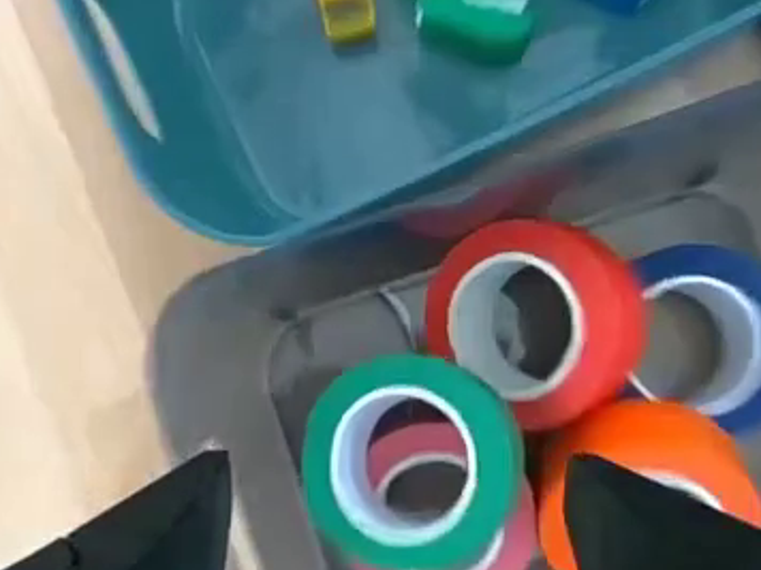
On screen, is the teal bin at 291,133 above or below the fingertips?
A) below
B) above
B)
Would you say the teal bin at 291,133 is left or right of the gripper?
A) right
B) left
B)
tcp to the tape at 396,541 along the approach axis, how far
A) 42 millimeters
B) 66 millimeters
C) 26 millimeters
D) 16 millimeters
B)
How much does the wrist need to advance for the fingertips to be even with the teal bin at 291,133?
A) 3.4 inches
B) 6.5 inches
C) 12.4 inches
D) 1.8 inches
B)
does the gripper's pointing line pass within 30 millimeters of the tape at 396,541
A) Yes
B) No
B)
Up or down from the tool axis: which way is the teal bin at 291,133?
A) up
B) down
A)
